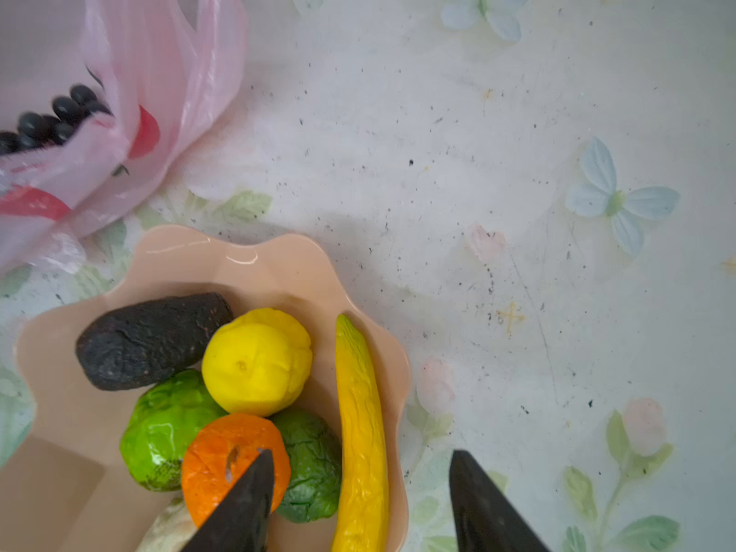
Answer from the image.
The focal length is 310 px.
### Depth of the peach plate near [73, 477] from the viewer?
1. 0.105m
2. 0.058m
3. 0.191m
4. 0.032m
3.

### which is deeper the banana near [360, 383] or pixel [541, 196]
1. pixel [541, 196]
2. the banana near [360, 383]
1.

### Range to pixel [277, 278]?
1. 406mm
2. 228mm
2.

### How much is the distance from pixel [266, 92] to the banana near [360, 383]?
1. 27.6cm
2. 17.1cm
1.

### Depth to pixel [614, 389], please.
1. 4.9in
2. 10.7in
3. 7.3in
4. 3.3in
2.

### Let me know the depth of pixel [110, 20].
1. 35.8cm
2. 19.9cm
2.

